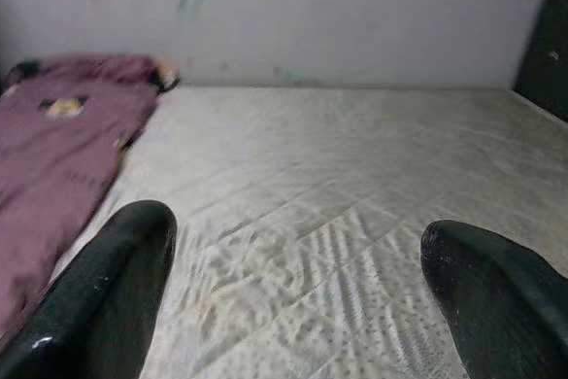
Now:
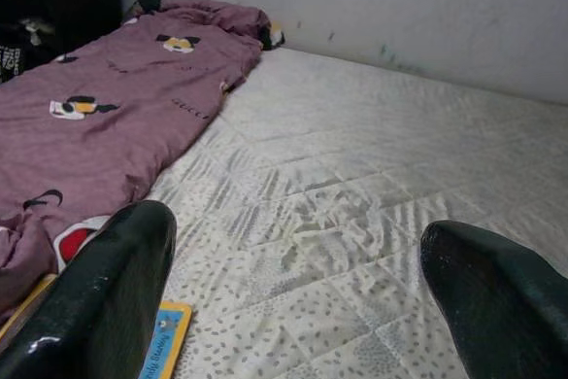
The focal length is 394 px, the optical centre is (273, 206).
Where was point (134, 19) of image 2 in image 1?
[11, 89]
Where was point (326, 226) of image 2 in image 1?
[244, 275]
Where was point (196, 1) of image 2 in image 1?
[77, 57]
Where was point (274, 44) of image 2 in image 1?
[168, 86]
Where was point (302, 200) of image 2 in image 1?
[216, 252]
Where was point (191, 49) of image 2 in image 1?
[80, 109]
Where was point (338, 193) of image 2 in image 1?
[252, 235]
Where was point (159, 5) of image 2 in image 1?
[38, 69]
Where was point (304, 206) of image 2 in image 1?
[219, 258]
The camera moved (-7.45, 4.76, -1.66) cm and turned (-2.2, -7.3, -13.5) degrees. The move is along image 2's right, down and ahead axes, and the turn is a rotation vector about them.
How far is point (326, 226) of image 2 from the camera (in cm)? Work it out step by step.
Match in image 1: (244, 275)
Lens distortion: small
Without the rotation = (244, 275) rotated by (2.2, 7.3, 13.5) degrees = (280, 257)
Disparity in x = 280 - 326 = -46 px
Pixels from centre = 280 - 273 = 7 px
Depth = (focal length * move right - pixels from centre * move ahead) / disparity = (394 * (-7.45) - 7 * (-1.66)) / (-46) = (-2935.3 - (-11.62)) / (-46) = -2923.68 / (-46) = 63.6 cm
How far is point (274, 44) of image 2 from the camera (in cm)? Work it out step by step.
Match in image 1: (168, 86)
Lens distortion: small
Without the rotation = (168, 86) rotated by (2.2, 7.3, 13.5) degrees = (251, 57)
Disparity in x = 251 - 274 = -23 px
Pixels from centre = 251 - 273 = -22 px
Depth = (focal length * move right - pixels from centre * move ahead) / disparity = (394 * (-7.45) - (-22) * (-1.66)) / (-23) = (-2935.3 - 36.52) / (-23) = -2971.82 / (-23) = 129.2 cm
